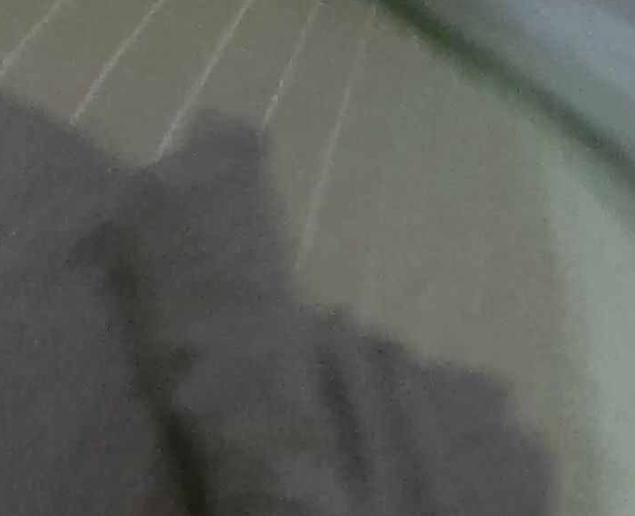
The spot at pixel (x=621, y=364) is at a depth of 43.0 cm.
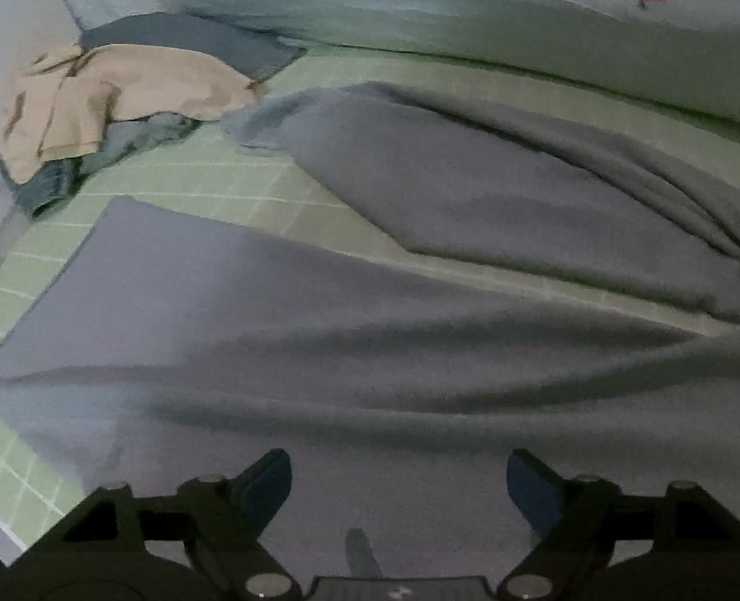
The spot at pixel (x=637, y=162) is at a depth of 34.2 cm.
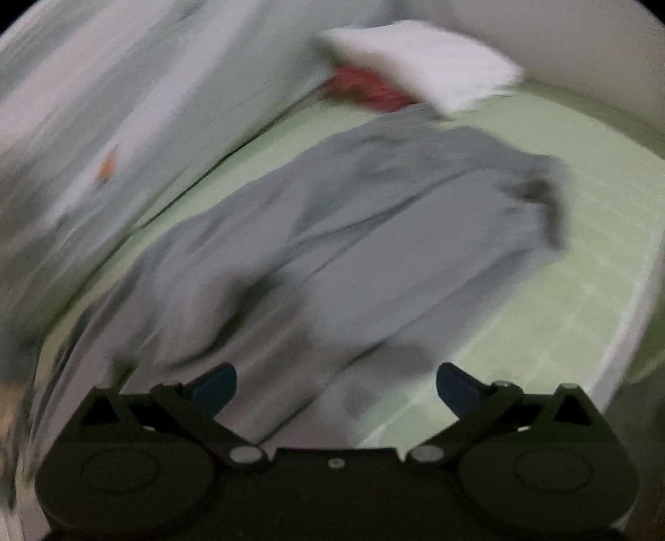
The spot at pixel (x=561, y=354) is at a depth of 16.8 cm.
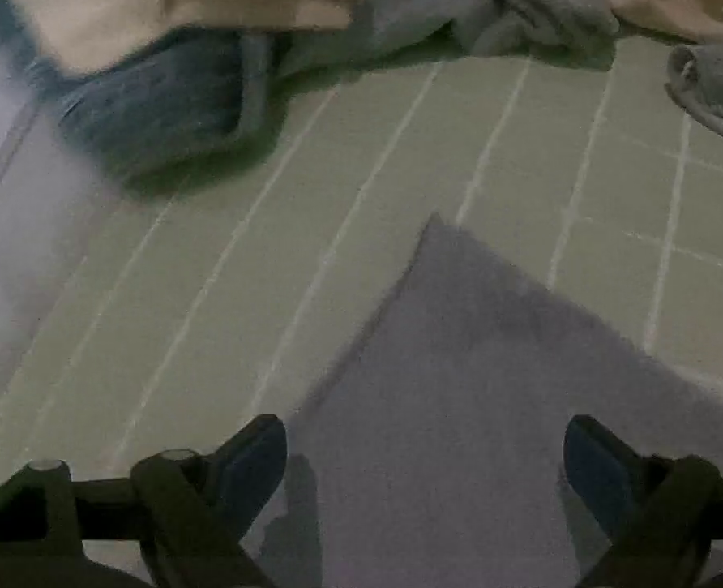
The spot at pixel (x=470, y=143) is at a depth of 22.0 cm.
